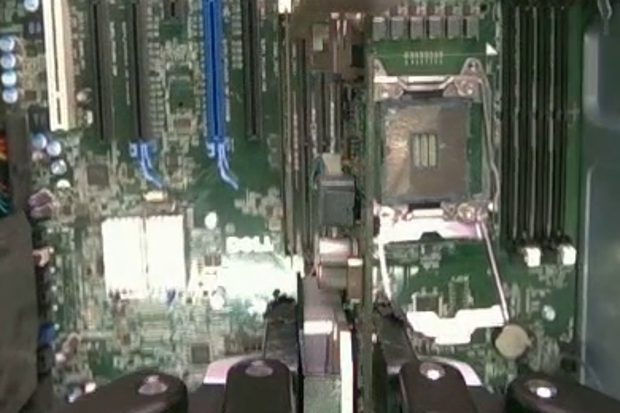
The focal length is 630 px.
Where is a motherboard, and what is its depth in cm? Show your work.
Location: (201, 129)
Edges: (33, 151), (578, 112)
Apparent size = √((578 - 33)² + (151 - 112)²) = 546 px
Actual size ≈ 30.4 cm
Distance = focal length × actual size / apparent size = 630 × 30.4 / 546 = 35.1 cm
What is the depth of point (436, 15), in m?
0.346
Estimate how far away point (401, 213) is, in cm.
35.2
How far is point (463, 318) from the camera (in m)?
0.315
